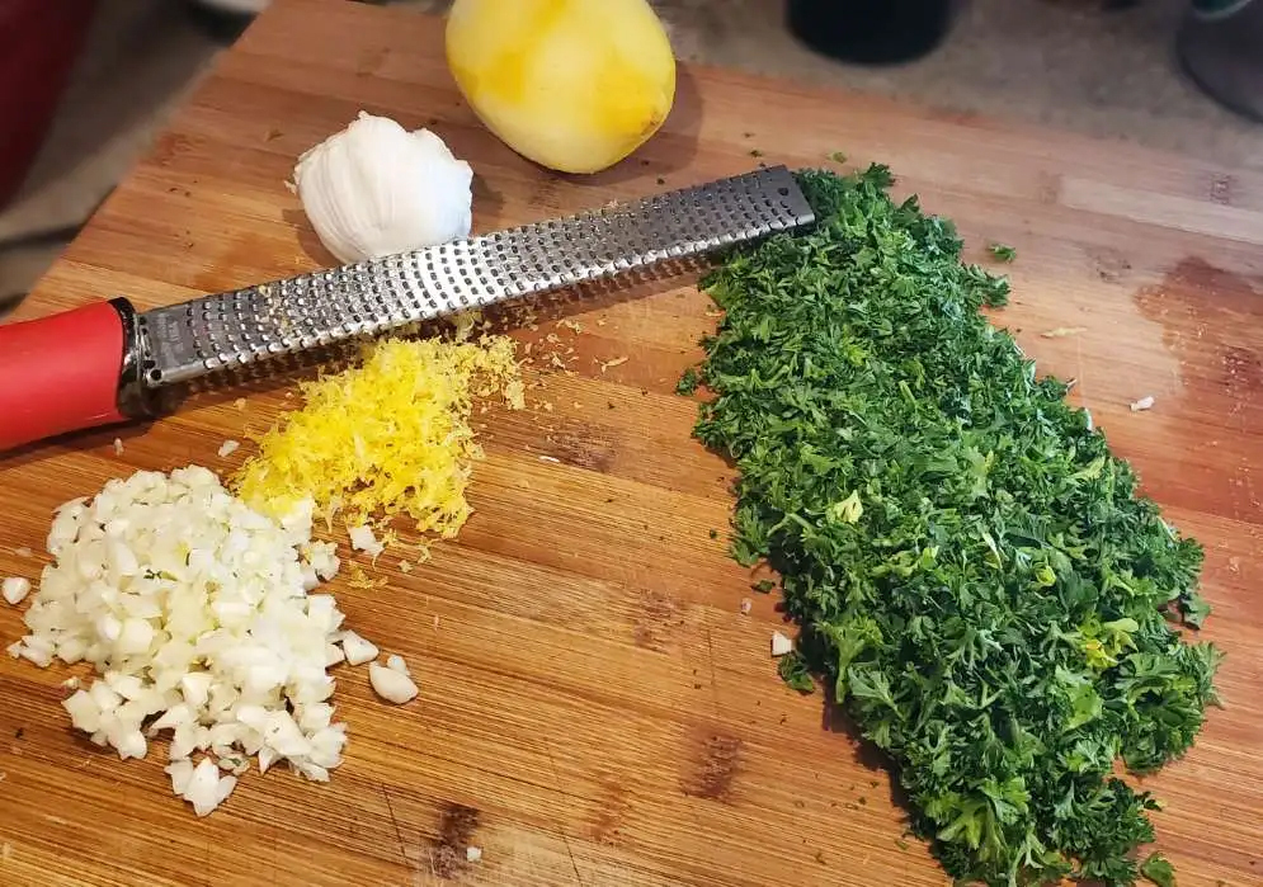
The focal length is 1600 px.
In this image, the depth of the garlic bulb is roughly 47.5 centimeters.
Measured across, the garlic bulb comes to 5.4 centimeters.
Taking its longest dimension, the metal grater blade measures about 20.3 centimeters.
